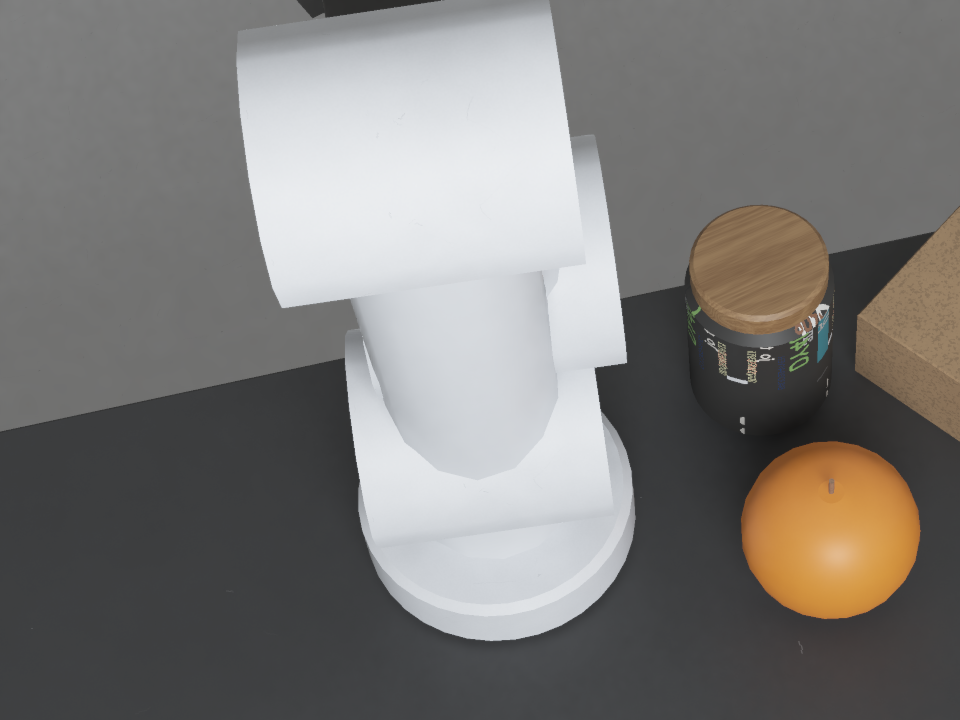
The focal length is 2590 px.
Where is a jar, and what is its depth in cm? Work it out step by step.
Position in the image: (759, 319)
Edges: (687, 320), (832, 320)
Apparent size = 832 - 687 = 145 px
Actual size ~ 6.6 cm
Depth = focal length * actual size / apparent size = 2590 * 6.6 / 145 = 117.9 cm
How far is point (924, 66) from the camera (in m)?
2.248
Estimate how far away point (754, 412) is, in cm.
122.7
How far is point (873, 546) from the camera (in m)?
1.145
